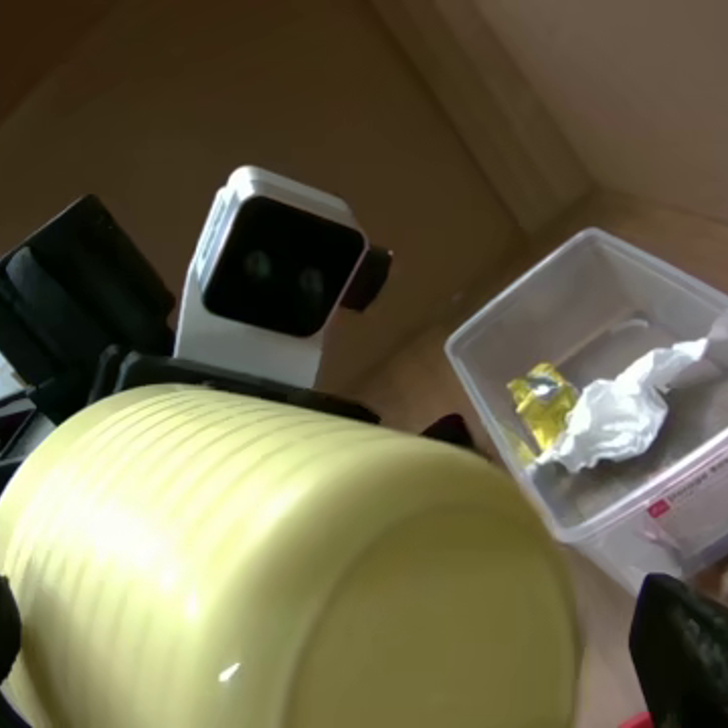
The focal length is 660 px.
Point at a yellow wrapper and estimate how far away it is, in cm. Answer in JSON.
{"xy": [542, 393], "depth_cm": 56.6}
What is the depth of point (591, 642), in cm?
44.3
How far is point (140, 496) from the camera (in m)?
0.10
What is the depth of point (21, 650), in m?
0.10
